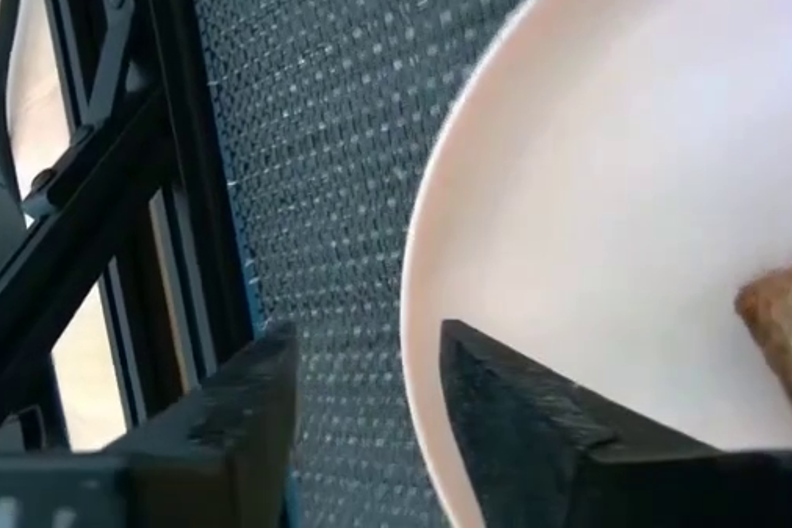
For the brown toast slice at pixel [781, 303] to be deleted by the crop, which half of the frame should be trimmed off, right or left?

right

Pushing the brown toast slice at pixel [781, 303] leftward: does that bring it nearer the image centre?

yes

